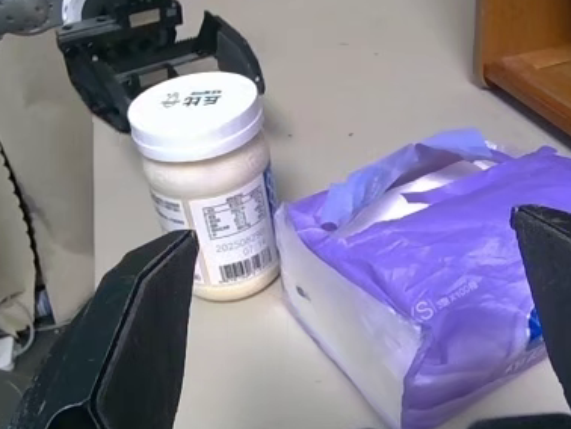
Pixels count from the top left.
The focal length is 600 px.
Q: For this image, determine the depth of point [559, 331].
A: 9.0 centimetres
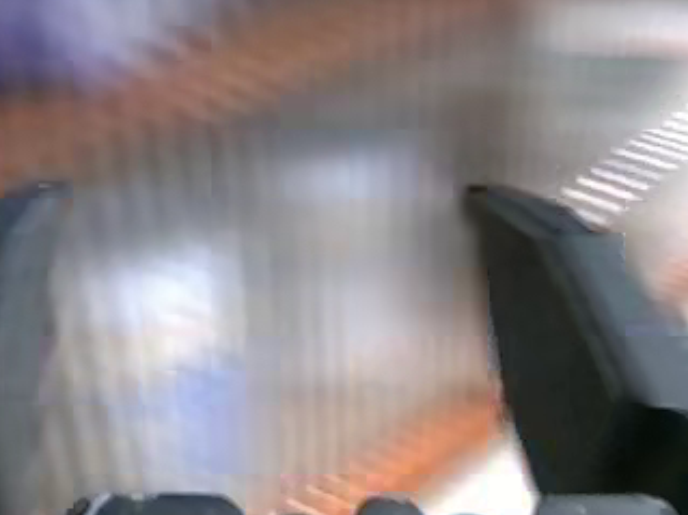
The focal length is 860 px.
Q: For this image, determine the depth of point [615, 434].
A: 8.1 centimetres
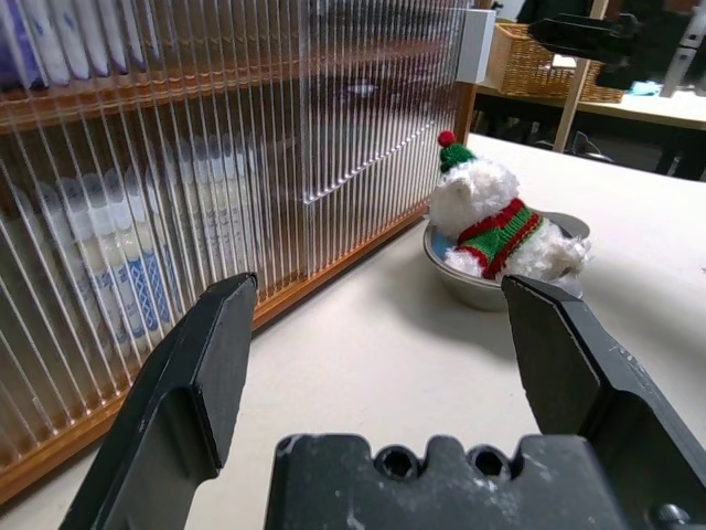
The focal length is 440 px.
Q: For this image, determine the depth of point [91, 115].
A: 17.2 centimetres
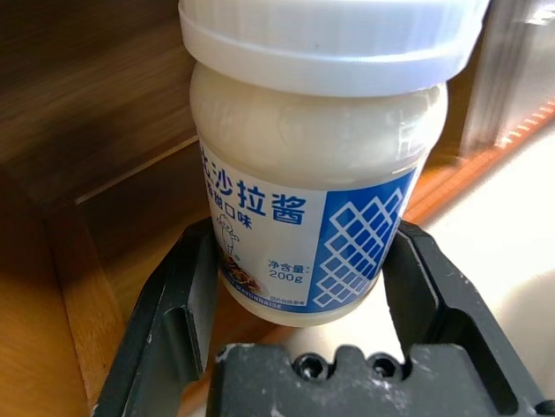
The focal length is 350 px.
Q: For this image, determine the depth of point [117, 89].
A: 20.0 centimetres
